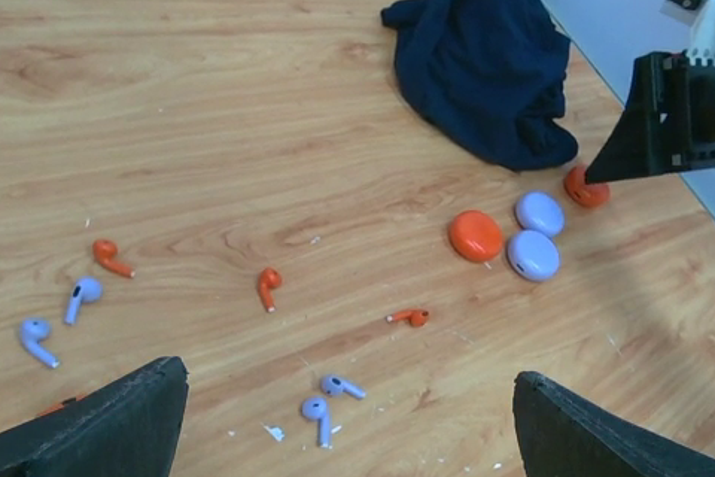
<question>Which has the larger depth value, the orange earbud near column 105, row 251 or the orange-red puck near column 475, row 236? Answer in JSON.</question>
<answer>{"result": "orange-red puck"}</answer>
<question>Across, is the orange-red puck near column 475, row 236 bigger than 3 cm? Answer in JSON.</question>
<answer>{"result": true}</answer>
